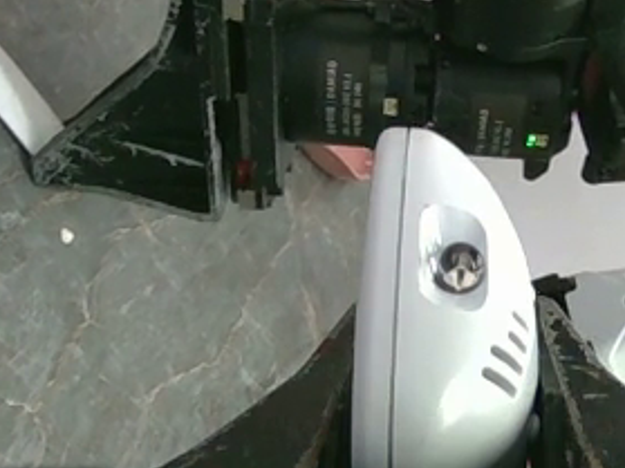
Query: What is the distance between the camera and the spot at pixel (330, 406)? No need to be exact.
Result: around 10cm
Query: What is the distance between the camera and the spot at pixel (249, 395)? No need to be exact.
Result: around 46cm
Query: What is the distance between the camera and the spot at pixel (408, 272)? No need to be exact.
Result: around 9cm
